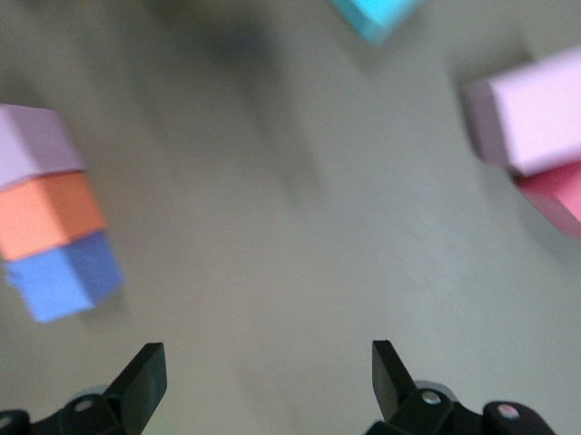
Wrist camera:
Where should a text box go to avoid covering the purple block seen at (37, 147), left or right?
right
Seen from the wrist camera, should the robot steer its gripper left or right to approach the pink block seen at (523, 109)?
right
Which border of the frame, left or right, lies furthest from the pink block seen at (523, 109)?
left
